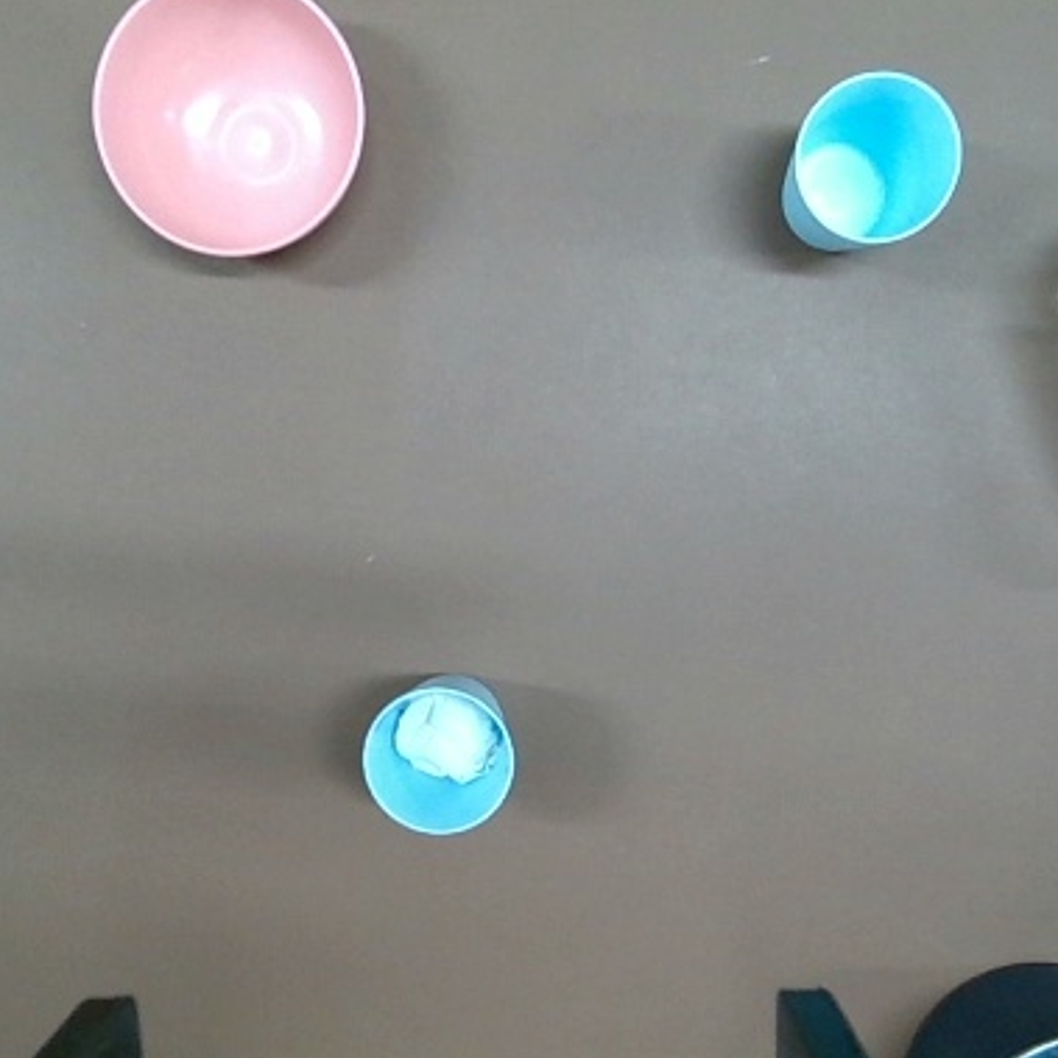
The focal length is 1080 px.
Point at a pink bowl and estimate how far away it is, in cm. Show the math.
Position in the image: (227, 85)
Edge pixels: (132, 207), (326, 14)
Apparent size = √((326 - 132)² + (207 - 14)²) = 274 px
Actual size ≈ 13.8 cm
Distance from the camera = focal length × actual size / apparent size = 1080 × 13.8 / 274 = 54.4 cm
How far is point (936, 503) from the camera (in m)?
0.595
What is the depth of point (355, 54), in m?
0.569
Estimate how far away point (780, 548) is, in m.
0.602
